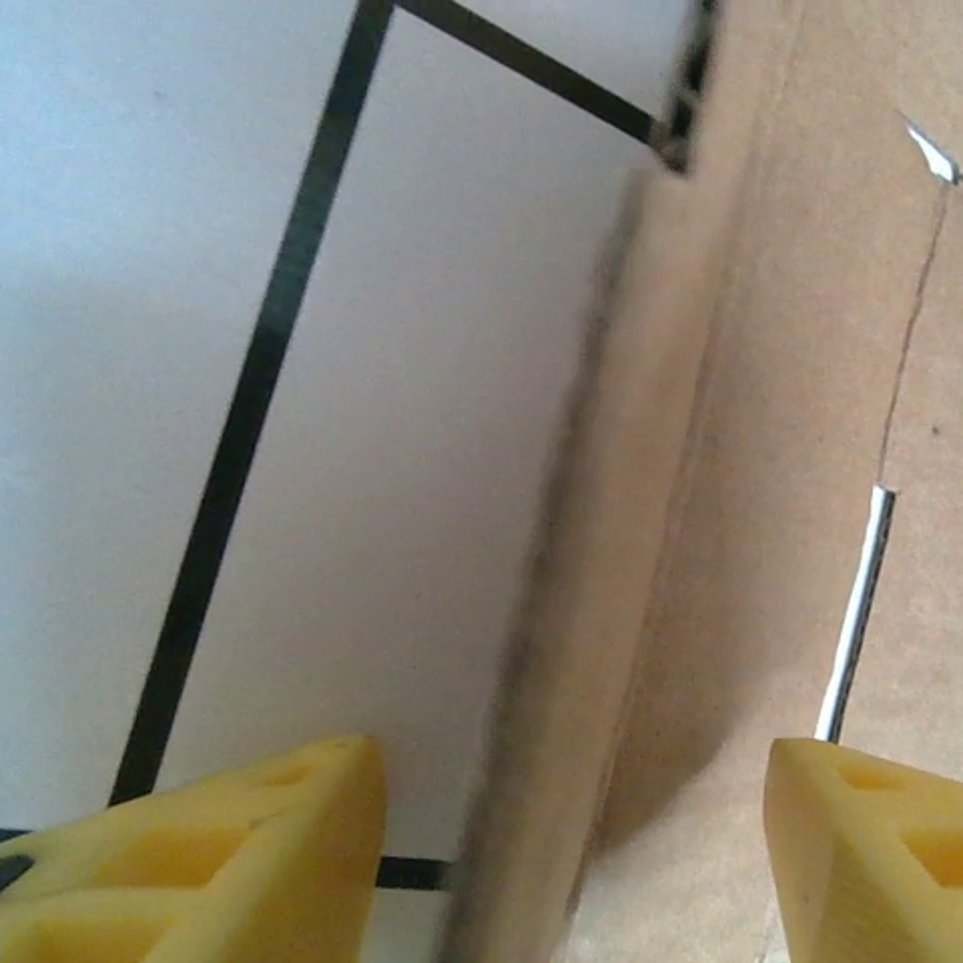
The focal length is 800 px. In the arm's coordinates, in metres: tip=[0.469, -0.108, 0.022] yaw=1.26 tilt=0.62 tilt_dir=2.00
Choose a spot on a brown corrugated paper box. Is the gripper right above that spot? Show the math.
Brown corrugated paper box: at (839, 322)
Spot straight below the gripper: (534, 744)
Error right in the picture ≈ 0.046 m
Error up in the picture ≈ 0.057 m
Picture right, in the arm's axes = (cos(yaw), sin(yaw)) = (cos(1.26), sin(1.26)) = (0.306, 0.952)
Picture up, in the arm's axes = (-sin(yaw), cos(yaw)) = (-0.952, 0.306)
Move = error right × picture right + error up × picture up = 0.046 × (0.306, 0.952) + 0.057 × (-0.952, 0.306) = (-0.040, 0.061) m
Target = tip + move = (0.469, -0.108) + (-0.040, 0.061) = (0.429, -0.047) m
Distance to move = √((-0.040)² + 0.061²) = 0.073 m
Lined up (within 0.02 m)? 0.073 ≥ 0.02, so no
